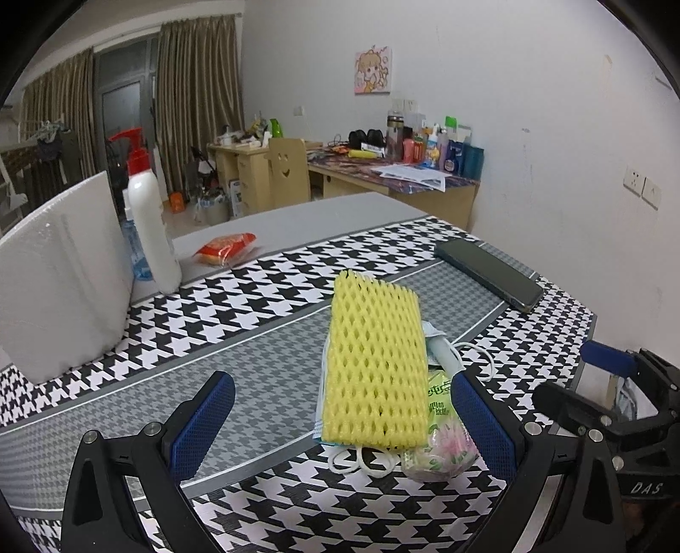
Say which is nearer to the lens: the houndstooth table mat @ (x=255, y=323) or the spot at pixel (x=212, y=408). the spot at pixel (x=212, y=408)
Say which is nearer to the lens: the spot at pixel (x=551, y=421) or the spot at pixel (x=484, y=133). the spot at pixel (x=551, y=421)
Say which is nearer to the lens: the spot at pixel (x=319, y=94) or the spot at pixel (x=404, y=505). the spot at pixel (x=404, y=505)
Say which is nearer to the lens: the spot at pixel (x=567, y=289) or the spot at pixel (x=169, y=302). the spot at pixel (x=169, y=302)
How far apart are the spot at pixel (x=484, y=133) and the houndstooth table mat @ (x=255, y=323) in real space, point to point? 113.3 centimeters
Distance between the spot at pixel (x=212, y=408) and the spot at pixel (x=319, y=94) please 207.8 centimeters
